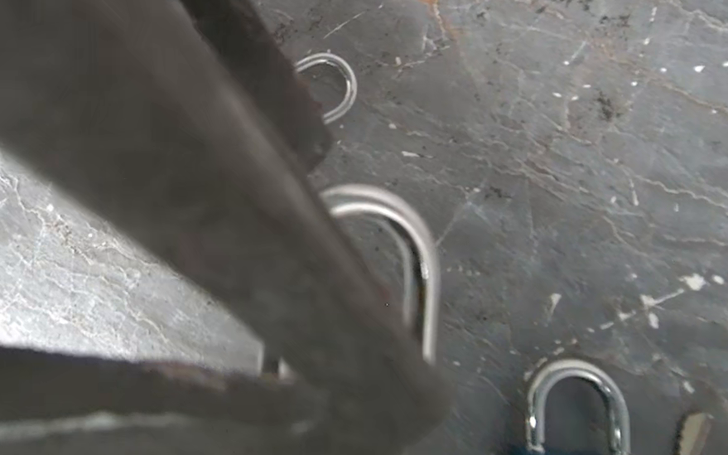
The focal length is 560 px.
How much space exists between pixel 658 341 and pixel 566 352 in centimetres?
3.1

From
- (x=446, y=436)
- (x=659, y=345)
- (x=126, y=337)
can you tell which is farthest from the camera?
(x=659, y=345)

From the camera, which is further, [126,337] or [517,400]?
[517,400]

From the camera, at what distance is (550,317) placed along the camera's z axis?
0.228 meters

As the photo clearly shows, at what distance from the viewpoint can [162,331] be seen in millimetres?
195

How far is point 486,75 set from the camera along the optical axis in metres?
0.235

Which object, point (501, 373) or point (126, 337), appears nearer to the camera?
point (126, 337)

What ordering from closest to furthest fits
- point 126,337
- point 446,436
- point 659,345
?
1. point 126,337
2. point 446,436
3. point 659,345

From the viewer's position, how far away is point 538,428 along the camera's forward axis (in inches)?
8.62

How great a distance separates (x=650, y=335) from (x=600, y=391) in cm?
3.1

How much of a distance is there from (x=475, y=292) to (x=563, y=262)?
0.033 metres

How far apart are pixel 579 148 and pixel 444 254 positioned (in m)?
0.065

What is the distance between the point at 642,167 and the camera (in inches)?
9.56

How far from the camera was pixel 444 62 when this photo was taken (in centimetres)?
23.2

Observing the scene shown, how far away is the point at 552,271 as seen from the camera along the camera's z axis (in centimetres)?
23.0

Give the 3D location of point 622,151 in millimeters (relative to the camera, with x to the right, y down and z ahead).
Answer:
(91, -29, 242)

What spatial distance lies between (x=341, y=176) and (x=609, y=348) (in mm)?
105

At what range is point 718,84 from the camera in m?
0.254

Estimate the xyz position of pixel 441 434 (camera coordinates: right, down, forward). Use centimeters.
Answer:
(2.2, 6.4, 21.4)

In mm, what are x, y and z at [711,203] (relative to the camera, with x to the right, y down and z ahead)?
(118, -11, 246)

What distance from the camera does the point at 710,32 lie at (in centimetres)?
25.7

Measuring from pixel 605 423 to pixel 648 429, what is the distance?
0.015m
